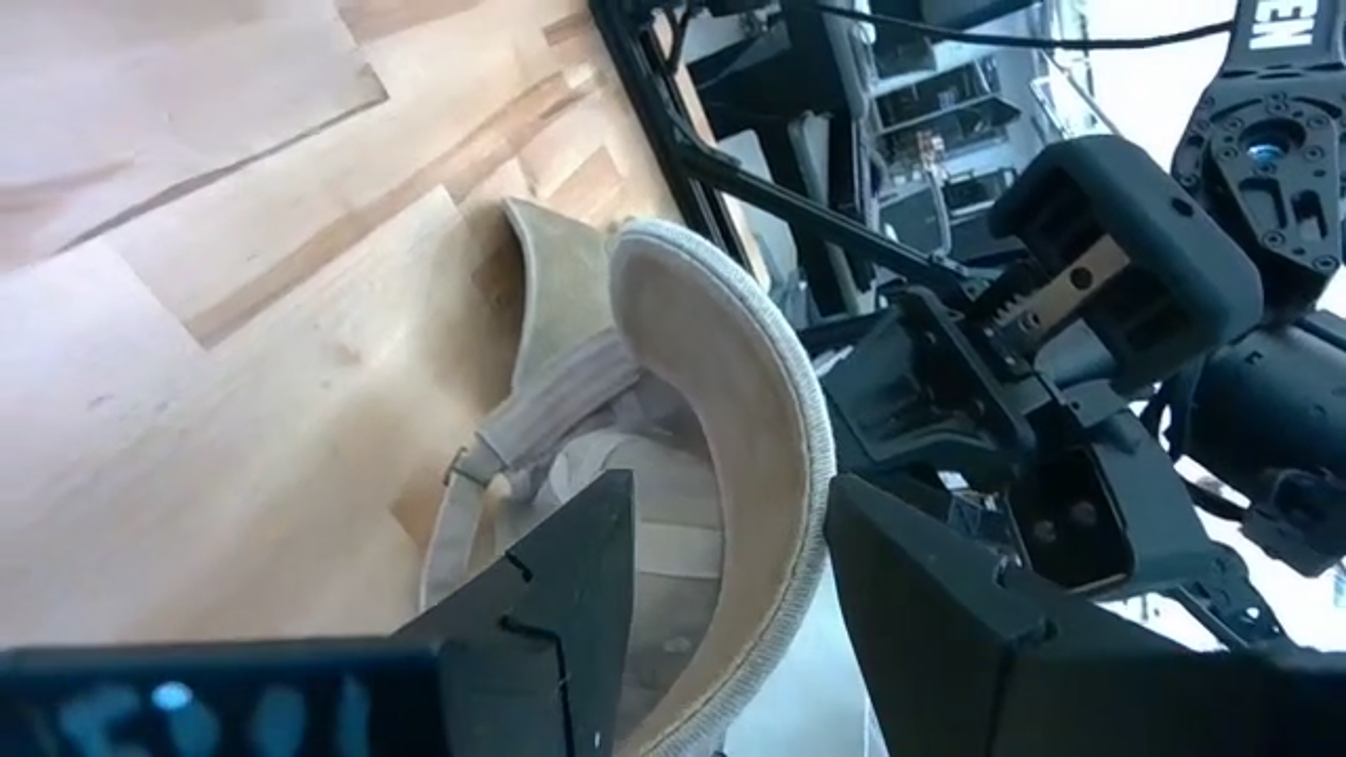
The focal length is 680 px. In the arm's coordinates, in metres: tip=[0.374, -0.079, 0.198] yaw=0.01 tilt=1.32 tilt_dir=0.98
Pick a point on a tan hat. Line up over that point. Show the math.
Tan hat: at (699, 381)
Going straight down, the gripper lands at: (44, 623)
Error right in the picture ≈ 0.012 m
Error up in the picture ≈ 0.035 m
Picture right, in the arm's axes = (cos(yaw), sin(yaw)) = (cos(0.01), sin(0.01)) = (1.000, 0.010)
Picture up, in the arm's axes = (-sin(yaw), cos(yaw)) = (-0.010, 1.000)
Move = error right × picture right + error up × picture up = 0.012 × (1.000, 0.010) + 0.035 × (-0.010, 1.000) = (0.012, 0.035) m
New position = tip + move = (0.374, -0.079) + (0.012, 0.035) = (0.386, -0.044) m
Distance to move = √(0.012² + 0.035²) = 0.037 m
Already lined up (within 0.02 m)? 0.037 ≥ 0.02, so no
